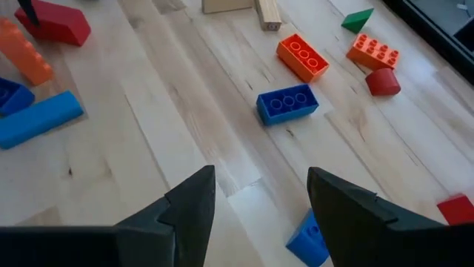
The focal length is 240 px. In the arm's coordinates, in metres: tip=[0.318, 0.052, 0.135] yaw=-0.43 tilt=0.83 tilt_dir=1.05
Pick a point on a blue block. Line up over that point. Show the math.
Blue block: pixel (306, 242)
Going straight down, the gripper lands at: (238, 218)
Error right in the picture ≈ 0.061 m
Error up in the picture ≈ -0.021 m
Picture right, in the arm's axes = (cos(yaw), sin(yaw)) = (cos(-0.43), sin(-0.43)) = (0.909, -0.417)
Picture up, in the arm's axes = (-sin(yaw), cos(yaw)) = (0.417, 0.909)
Move = error right * picture right + error up * picture up = 0.061 * (0.909, -0.417) + (-0.021) * (0.417, 0.909) = (0.047, -0.045) m
New position = tip + move = (0.318, 0.052) + (0.047, -0.045) = (0.365, 0.007) m
Length of the move = sqrt(0.047^2 + (-0.045)^2) = 0.065 m
Lined up before the move (within 0.02 m)? 0.065 >= 0.02, so no
